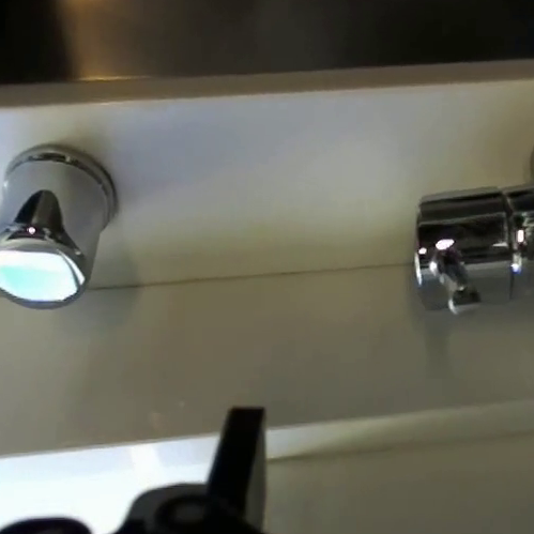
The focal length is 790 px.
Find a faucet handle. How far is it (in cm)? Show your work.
Pixel: (462, 253)
Edges: (458, 192), (466, 309)
Size in pixels = sqrt((466 - 458)**2 + (309 - 192)**2) = 117 px
Actual size ~ 4.8 cm
Distance = focal length * actual size / size in pixels = 790 * 4.8 / 117 = 32.4 cm
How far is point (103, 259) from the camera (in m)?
0.377
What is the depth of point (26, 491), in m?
0.332
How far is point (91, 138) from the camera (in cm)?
33.3
